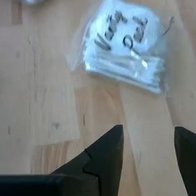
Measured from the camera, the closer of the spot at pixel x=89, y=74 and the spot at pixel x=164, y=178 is the spot at pixel x=164, y=178.
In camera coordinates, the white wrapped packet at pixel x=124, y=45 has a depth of 18.3 cm.
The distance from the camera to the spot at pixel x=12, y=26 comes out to 22.3 cm.
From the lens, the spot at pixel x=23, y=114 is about 19.0 cm away.
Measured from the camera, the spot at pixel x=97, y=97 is 19.4 cm away.
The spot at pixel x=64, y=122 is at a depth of 18.6 cm.
